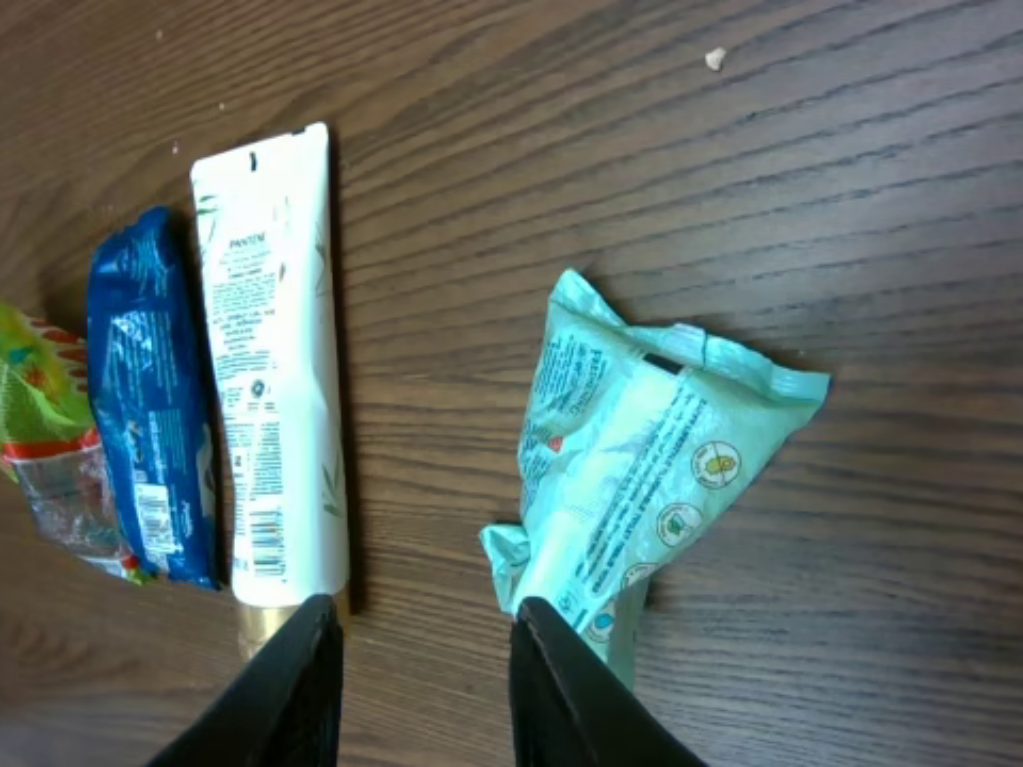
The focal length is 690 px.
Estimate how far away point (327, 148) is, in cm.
27.0
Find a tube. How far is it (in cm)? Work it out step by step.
Position in the image: (265, 352)
Edge pixels: (217, 391), (336, 386)
Apparent size = sqrt((336 - 217)^2 + (391 - 386)^2) = 119 px
Real size ≈ 5.0 cm
Depth = focal length * real size / apparent size = 690 * 5.0 / 119 = 29.0 cm
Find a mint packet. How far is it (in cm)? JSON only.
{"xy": [653, 480], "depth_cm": 18.5}
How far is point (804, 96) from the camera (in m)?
0.19
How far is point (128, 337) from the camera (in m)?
0.31
